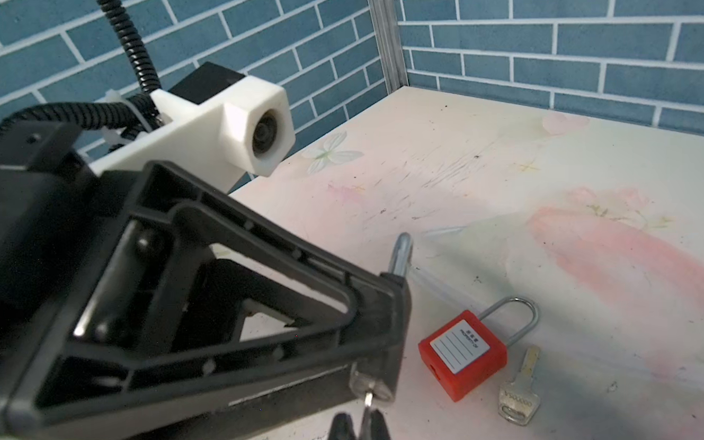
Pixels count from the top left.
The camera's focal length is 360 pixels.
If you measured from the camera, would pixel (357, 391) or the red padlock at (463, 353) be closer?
pixel (357, 391)
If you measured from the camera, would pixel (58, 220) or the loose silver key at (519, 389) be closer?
pixel (58, 220)
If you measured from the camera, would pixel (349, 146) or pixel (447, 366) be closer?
pixel (447, 366)
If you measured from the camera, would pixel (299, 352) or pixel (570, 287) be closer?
pixel (299, 352)
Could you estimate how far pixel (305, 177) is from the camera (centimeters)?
52.4
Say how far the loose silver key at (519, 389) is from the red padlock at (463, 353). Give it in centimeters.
3.9
